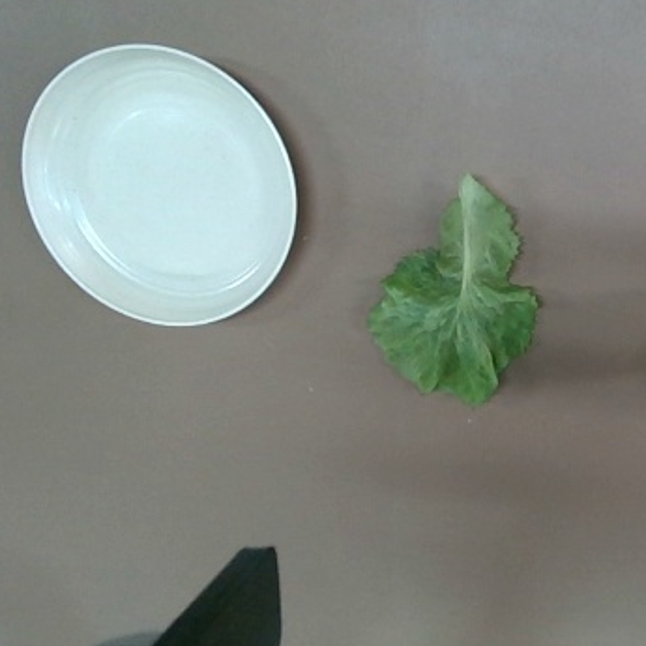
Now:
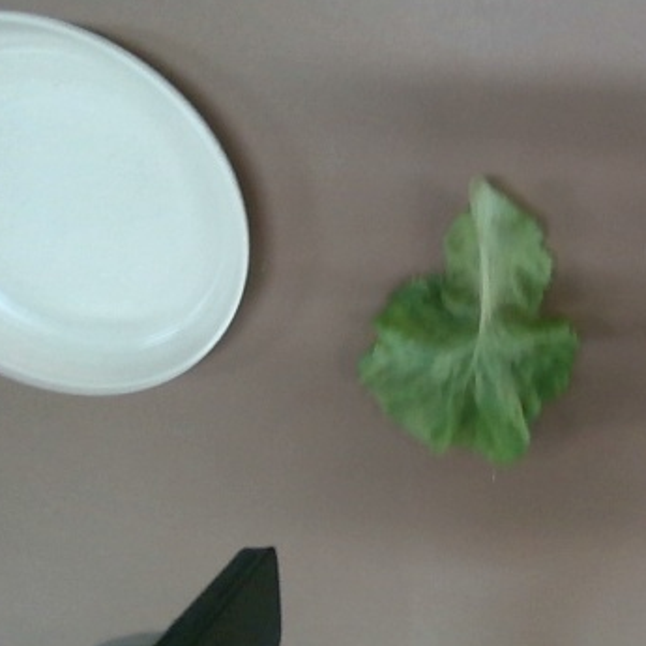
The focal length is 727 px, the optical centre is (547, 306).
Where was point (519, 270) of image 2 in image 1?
[493, 244]
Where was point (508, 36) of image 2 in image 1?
[493, 75]
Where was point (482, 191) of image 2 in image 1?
[467, 181]
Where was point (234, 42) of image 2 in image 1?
[301, 72]
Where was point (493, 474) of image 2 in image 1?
[469, 420]
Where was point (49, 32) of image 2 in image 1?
[177, 60]
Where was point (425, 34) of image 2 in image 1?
[435, 72]
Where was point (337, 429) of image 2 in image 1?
[349, 374]
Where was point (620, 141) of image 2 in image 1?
[572, 153]
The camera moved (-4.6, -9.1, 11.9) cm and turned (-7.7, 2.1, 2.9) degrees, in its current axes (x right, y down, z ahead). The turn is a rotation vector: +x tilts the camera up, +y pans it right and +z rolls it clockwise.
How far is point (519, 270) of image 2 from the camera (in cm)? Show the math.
Match in image 1: (493, 244)
Lens distortion: small
Without the rotation = (493, 244) rotated by (7.7, -2.1, -2.9) degrees = (459, 147)
Disparity in y = 147 - 270 = -123 px
Pixels from centre = 147 - 306 = -159 px
Depth = (focal length * move down - pixels from centre * move ahead) / disparity = (727 * (-9.1) - (-159) * 11.9) / (-123) = (-6615.7 - (-1892.1)) / (-123) = -4723.6 / (-123) = 38.4 cm
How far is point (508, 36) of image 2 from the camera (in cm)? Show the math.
Match in image 1: (493, 75)
Lens distortion: small
Without the rotation = (493, 75) rotated by (7.7, -2.1, -2.9) degrees = (448, -35)
Disparity in y = -35 - 36 = -71 px
Pixels from centre = -35 - 306 = -341 px
Depth = (focal length * move down - pixels from centre * move ahead) / disparity = (727 * (-9.1) - (-341) * 11.9) / (-71) = (-6615.7 - (-4057.9)) / (-71) = -2557.8 / (-71) = 36.0 cm
